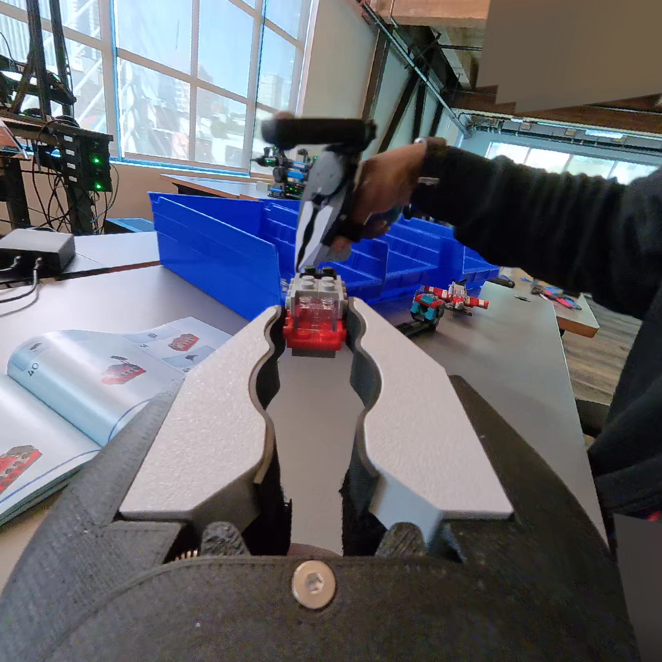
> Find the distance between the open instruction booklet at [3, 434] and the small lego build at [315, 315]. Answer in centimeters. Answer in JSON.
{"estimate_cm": 20.8}
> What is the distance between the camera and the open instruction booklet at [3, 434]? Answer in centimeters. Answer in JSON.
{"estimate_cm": 19.5}
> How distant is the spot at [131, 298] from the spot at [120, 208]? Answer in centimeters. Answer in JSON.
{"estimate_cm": 285.9}
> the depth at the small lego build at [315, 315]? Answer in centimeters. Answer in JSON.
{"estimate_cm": 12.9}
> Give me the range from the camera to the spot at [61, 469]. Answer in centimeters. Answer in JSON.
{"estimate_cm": 18.4}
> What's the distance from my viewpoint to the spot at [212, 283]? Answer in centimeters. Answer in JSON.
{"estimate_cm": 45.7}
